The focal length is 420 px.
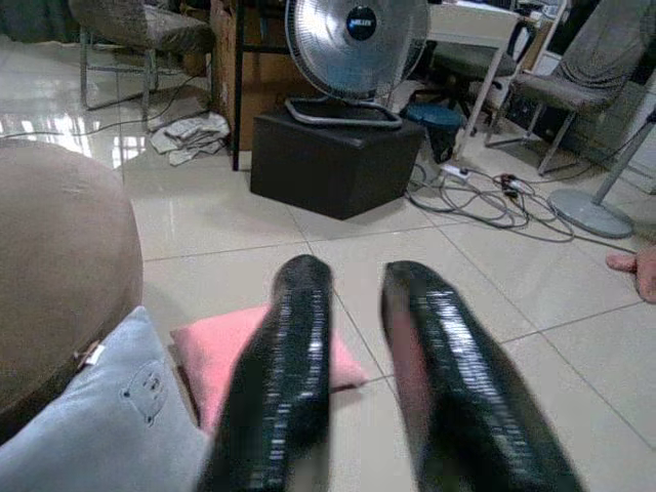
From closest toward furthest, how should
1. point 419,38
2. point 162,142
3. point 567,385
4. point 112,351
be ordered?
point 112,351
point 567,385
point 419,38
point 162,142

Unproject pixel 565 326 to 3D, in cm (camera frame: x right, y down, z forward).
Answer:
(67.2, 23.6, 118.2)

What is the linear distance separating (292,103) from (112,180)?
721mm

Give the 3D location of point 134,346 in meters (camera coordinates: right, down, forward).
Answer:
(-0.259, 0.139, 0.560)

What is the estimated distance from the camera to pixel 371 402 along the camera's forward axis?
904 mm

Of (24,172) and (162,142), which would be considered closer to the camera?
(24,172)

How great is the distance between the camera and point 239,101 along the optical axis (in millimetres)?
1447

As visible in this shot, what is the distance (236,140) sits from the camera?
5.006 feet

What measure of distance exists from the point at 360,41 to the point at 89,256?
3.226 feet

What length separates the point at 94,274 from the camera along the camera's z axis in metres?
0.62

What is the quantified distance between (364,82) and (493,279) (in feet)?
2.41

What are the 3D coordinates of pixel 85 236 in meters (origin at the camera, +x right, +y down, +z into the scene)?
(-0.386, -0.011, 0.665)

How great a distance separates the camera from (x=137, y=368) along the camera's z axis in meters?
0.55

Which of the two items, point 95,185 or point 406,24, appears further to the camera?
point 406,24

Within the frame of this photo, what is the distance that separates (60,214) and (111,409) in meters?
0.35

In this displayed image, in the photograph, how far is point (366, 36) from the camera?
4.019ft

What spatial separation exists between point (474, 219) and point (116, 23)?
1.48 meters

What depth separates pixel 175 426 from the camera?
0.59 metres

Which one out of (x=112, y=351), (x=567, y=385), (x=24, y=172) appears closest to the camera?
(x=112, y=351)

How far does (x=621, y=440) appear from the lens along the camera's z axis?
0.93 m

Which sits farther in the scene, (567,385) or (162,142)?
(162,142)

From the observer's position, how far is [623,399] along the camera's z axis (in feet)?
3.33

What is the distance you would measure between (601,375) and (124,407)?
1.10 metres
